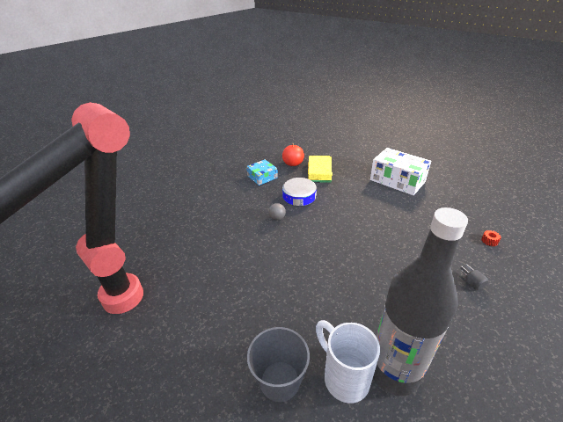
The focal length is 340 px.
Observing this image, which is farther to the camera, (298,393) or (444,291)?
(298,393)

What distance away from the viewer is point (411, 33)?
2325 mm

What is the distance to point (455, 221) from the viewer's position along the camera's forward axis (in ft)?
1.06

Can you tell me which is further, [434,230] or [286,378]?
[286,378]

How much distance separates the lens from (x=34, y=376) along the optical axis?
0.52 m

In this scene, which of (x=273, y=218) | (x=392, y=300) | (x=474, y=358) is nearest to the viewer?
(x=392, y=300)

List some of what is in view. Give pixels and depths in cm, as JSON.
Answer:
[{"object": "ball", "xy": [277, 211], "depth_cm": 77.3}, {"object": "bottle", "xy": [420, 308], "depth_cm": 37.0}, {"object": "mug", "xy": [353, 353], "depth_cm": 51.4}, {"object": "box", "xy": [261, 171], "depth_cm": 91.0}]

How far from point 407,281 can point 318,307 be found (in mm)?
258

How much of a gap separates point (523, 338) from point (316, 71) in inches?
58.70

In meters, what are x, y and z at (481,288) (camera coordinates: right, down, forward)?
(0.369, 0.144, 0.624)

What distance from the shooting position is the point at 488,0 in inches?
85.53

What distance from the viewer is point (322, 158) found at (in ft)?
3.17

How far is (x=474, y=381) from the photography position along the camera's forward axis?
497 mm

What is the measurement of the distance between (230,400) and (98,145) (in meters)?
0.40

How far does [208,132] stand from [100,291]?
0.72 metres

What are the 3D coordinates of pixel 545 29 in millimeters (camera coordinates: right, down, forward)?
(1605, -1103, 2052)

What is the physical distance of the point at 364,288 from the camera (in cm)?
63.6

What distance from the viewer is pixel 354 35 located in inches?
91.83
